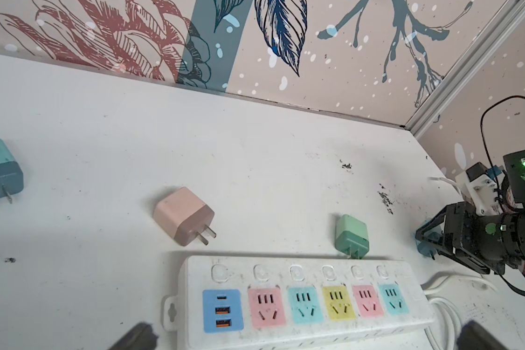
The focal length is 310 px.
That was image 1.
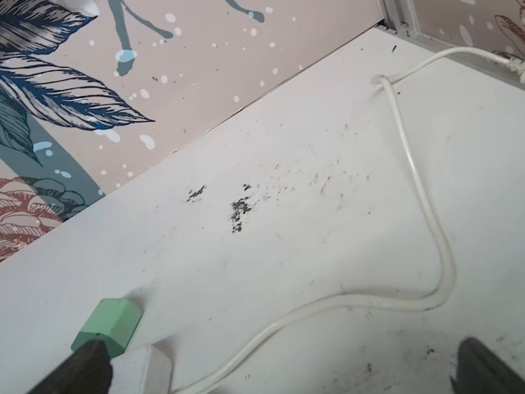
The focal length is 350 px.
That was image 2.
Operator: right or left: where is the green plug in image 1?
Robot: right
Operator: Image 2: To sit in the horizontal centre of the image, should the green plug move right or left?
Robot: right
